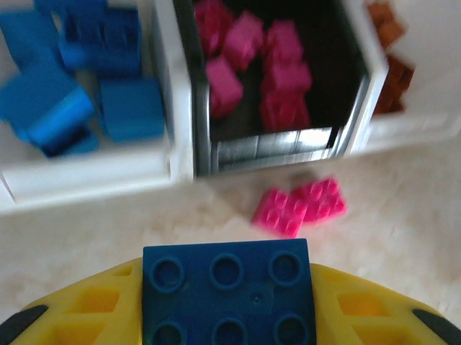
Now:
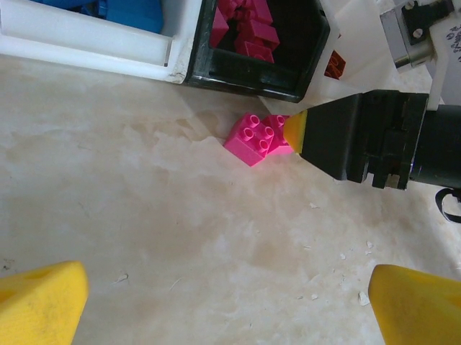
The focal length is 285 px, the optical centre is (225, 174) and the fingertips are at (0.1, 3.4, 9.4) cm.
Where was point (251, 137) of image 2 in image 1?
[275, 223]
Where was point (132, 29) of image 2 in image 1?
[127, 153]
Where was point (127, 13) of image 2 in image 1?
[128, 120]
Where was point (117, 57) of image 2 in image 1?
[119, 182]
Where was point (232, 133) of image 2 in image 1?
[258, 211]
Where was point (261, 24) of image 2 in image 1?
[286, 67]
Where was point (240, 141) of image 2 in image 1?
[265, 225]
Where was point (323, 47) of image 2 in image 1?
[365, 94]
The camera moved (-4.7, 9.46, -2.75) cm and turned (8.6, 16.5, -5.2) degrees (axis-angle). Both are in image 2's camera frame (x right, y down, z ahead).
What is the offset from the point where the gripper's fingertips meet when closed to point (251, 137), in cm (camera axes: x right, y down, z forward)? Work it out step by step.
Match in image 1: (275, 223)
Lens distortion: small
With the camera's turn undone = (275, 223) rotated by (-8.6, -16.5, 5.2) degrees = (186, 269)
Disparity in y = 269 - 137 = 132 px
Pixels from centre = 269 - 174 = 95 px
Depth = (focal length · move down - pixels from centre · move ahead) / disparity = (285 · 9.46 - 95 · (-2.75)) / 132 = (2696.1 - (-261.25)) / 132 = 2957.35 / 132 = 22.4 cm
Right of the camera = (x - centre x) · depth / focal length = (251 - 225) · 22.4 / 285 = 2.0 cm
Down from the camera = (y - centre y) · depth / focal length = (137 - 174) · 22.4 / 285 = -2.9 cm
From the fingertips = (right, down, depth) - fingertips = (2.0, -2.9, 22.4) - (0.1, 3.4, 9.4) = (1.9, -6.3, 13.0) cm
Between the fingers? no
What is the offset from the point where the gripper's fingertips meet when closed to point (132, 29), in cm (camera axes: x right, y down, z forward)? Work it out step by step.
Match in image 1: (127, 153)
Lens distortion: small
With the camera's turn undone = (127, 153) rotated by (-8.6, -16.5, 5.2) degrees = (23, 182)
Disparity in y = 182 - 29 = 153 px
Pixels from centre = 182 - 174 = 8 px
Depth = (focal length · move down - pixels from centre · move ahead) / disparity = (285 · 9.46 - 8 · (-2.75)) / 153 = (2696.1 - (-22)) / 153 = 2718.1 / 153 = 17.8 cm
Right of the camera ≈ -5.9 cm
Down from the camera ≈ -9.3 cm
From the fingertips = (right, down, depth) - fingertips = (-5.9, -9.3, 17.8) - (0.1, 3.4, 9.4) = (-6.0, -12.7, 8.4) cm
Between the fingers? no
